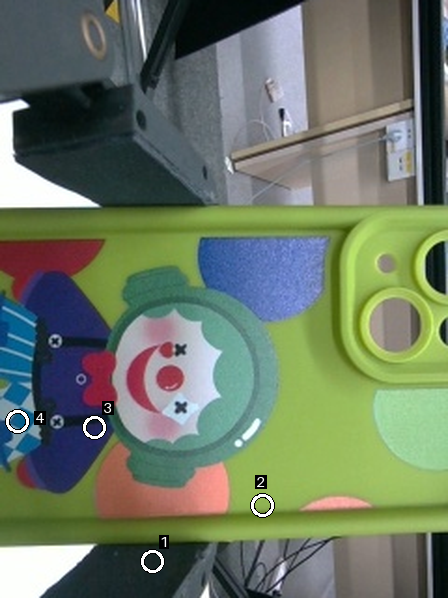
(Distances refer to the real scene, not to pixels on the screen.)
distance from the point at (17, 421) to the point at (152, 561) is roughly 4 cm
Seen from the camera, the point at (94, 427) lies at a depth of 8 cm.
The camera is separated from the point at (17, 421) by 8 cm.
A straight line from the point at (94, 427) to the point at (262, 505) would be 4 cm long.
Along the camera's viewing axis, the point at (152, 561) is 7 cm out.
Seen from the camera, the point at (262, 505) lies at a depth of 8 cm.
